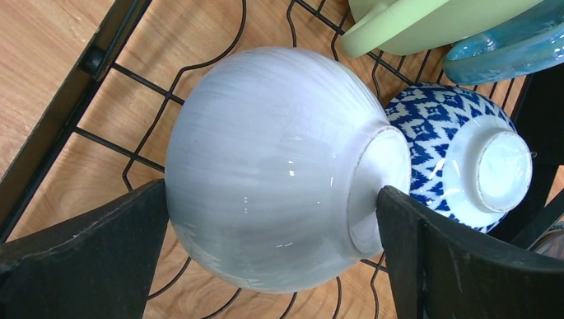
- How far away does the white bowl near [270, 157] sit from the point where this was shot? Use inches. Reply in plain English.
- Measured from the camera, the white bowl near [270, 157] is 4.7 inches away.
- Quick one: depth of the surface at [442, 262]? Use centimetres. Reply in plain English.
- The surface at [442, 262] sits 8.4 centimetres from the camera.
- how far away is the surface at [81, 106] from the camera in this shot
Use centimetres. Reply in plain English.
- From where the picture was taken, the surface at [81, 106] is about 16.5 centimetres away.
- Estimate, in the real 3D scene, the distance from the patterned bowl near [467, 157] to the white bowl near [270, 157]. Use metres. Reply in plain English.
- The real-world distance between the patterned bowl near [467, 157] and the white bowl near [270, 157] is approximately 0.138 metres.
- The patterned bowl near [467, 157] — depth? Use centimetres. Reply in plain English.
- The distance from the camera to the patterned bowl near [467, 157] is 20.2 centimetres.
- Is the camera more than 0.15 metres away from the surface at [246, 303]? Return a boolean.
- true
